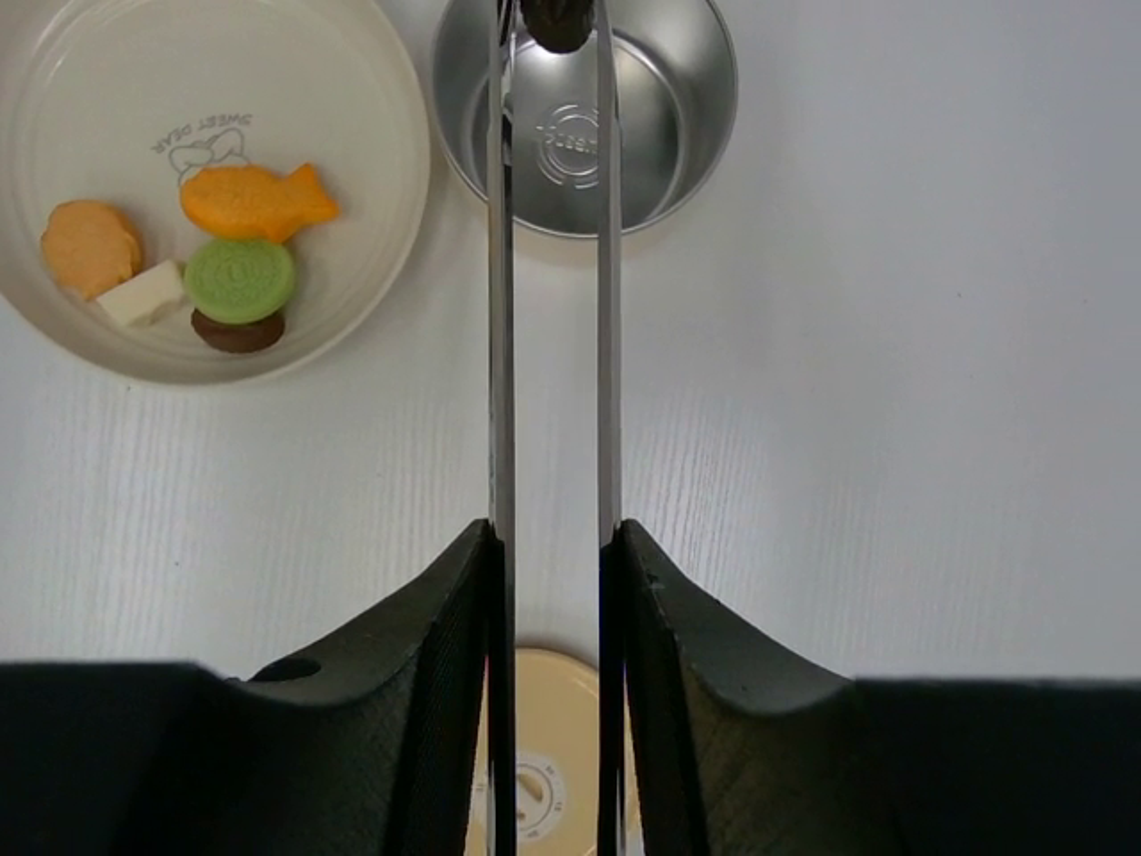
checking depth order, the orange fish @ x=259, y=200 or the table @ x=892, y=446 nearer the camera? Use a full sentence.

Between the orange fish @ x=259, y=200 and the table @ x=892, y=446, the one closer to the camera is the orange fish.

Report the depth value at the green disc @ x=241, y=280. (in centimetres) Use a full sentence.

Looking through the camera, the green disc @ x=241, y=280 is about 29.2 cm away.

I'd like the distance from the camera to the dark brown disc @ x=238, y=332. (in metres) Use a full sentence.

The dark brown disc @ x=238, y=332 lies at roughly 0.296 m from the camera.

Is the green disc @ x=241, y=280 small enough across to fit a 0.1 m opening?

Yes.

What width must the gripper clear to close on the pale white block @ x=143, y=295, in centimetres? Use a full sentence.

The pale white block @ x=143, y=295 is roughly 1.9 cm across.

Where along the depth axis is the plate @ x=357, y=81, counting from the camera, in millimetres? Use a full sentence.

Relative to the camera, the plate @ x=357, y=81 sits at a depth of 305 mm.

